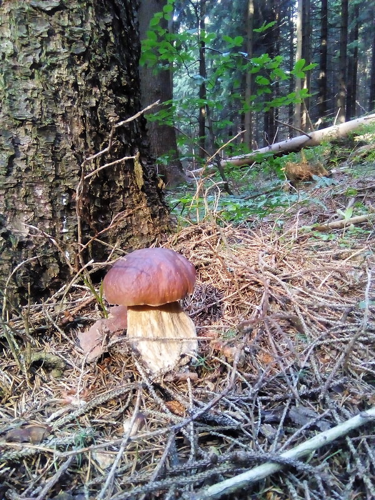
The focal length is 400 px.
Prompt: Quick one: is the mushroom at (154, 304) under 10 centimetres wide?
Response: yes

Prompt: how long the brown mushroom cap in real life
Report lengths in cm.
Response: Roughly 9.1 centimetres.

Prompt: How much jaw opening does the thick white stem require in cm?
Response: 6.8 centimetres wide.

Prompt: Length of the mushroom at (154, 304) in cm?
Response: Around 12.5 centimetres long.

